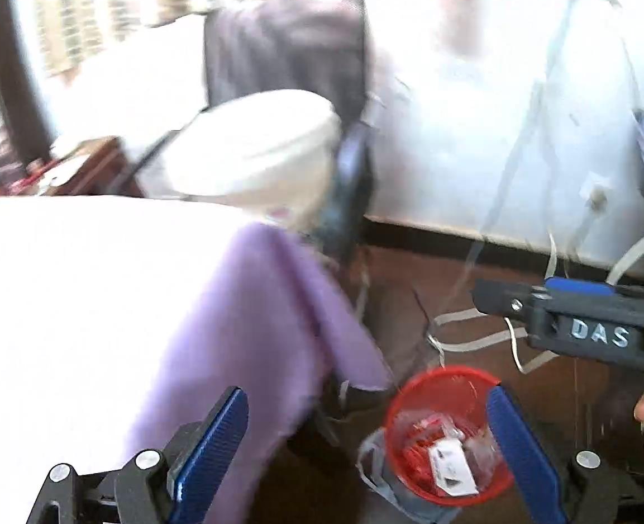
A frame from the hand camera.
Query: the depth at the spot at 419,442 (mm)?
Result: 492
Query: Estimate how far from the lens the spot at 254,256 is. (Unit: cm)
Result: 20
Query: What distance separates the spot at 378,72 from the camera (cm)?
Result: 78
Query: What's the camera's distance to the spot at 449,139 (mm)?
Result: 843
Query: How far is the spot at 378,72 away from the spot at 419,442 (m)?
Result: 0.84
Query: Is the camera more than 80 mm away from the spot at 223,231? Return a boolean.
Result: true
